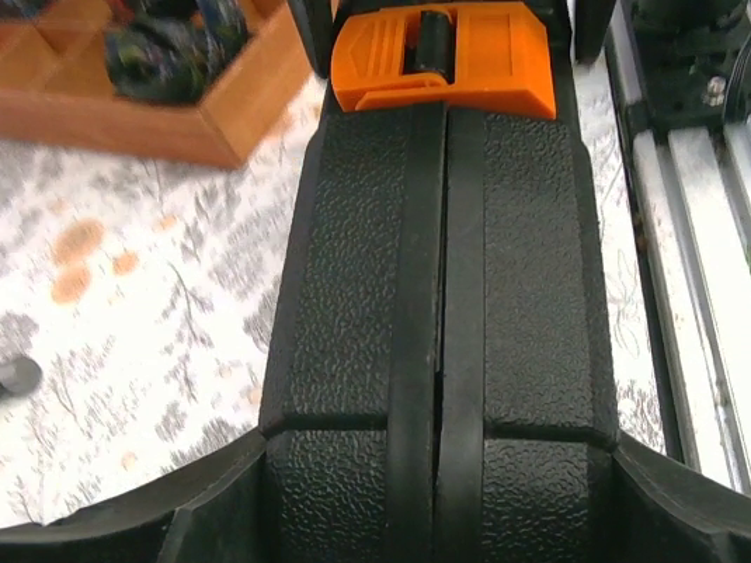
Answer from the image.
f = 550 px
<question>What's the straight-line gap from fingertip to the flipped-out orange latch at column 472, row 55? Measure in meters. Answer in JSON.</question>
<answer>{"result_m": 0.089}</answer>
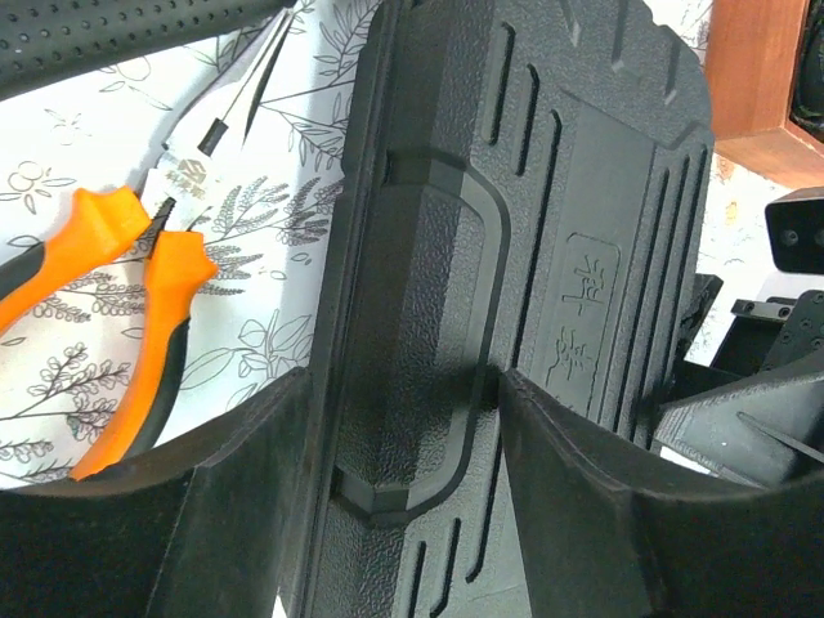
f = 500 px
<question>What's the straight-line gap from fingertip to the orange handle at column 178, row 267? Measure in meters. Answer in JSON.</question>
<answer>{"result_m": 0.071}</answer>
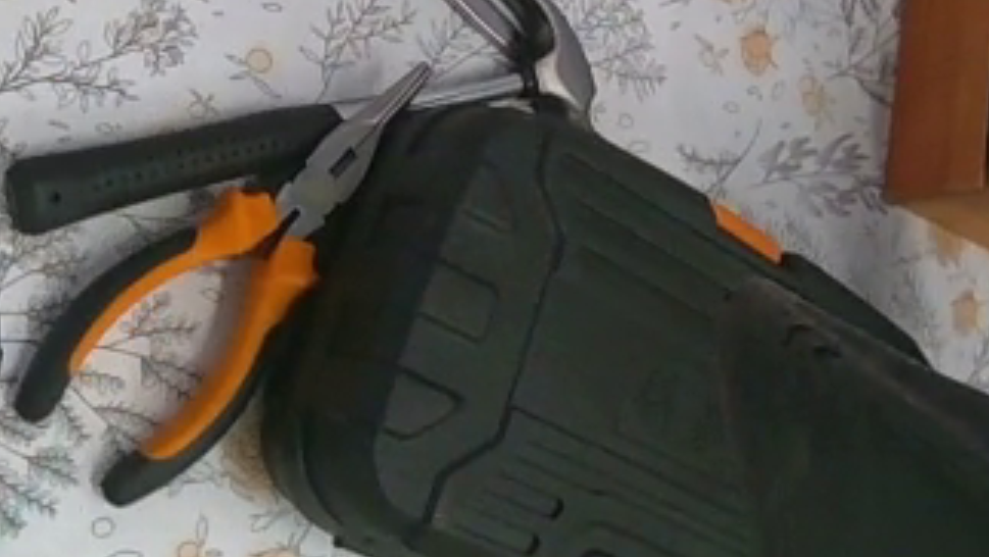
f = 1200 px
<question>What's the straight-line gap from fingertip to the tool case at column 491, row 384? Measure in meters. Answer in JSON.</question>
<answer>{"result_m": 0.196}</answer>
